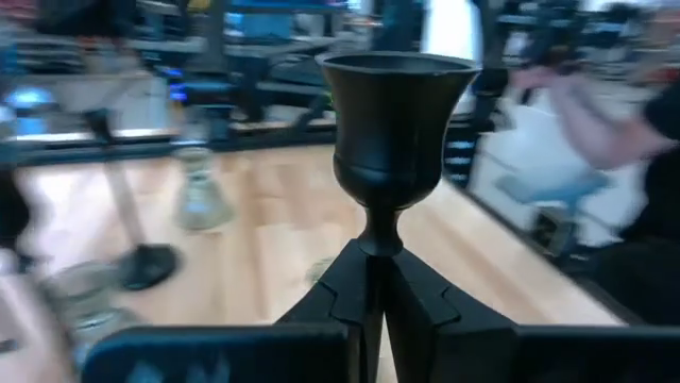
distance from camera to the surface at <444, 31> - 70.9cm
lens-to-surface at <424, 80> distance - 6.7cm
the black candle holder at <398, 138> vs the surface at <511, 242> nearer - the black candle holder at <398, 138>
viewer distance to the surface at <151, 178> - 56.3cm
range to the surface at <288, 54> - 100.4cm
distance camera to the surface at <336, 303> - 6.6cm
the surface at <350, 278> distance from viewpoint - 7.8cm
